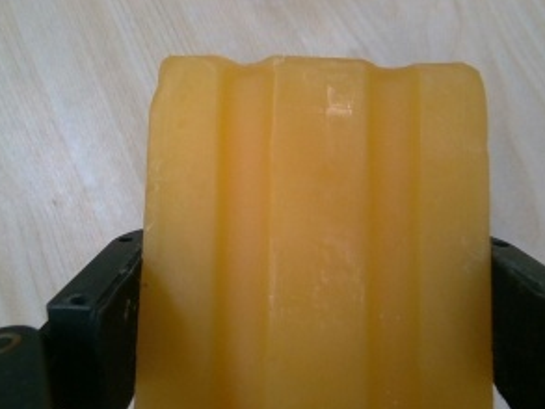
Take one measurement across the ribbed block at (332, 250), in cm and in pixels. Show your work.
True size: about 6.9 cm
Endpoints: (144, 250), (490, 250)
Size in pixels = 490 - 144 = 346 px
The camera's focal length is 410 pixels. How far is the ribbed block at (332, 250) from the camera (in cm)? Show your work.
Distance from the camera = focal length * true size / size in pixels = 410 * 6.9 / 346 = 8.2 cm
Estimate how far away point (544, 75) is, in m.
0.148
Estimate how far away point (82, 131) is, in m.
0.144
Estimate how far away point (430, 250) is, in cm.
7.9
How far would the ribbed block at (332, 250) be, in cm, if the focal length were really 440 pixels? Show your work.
Distance from the camera = focal length * true size / size in pixels = 440 * 6.9 / 346 = 8.8 cm
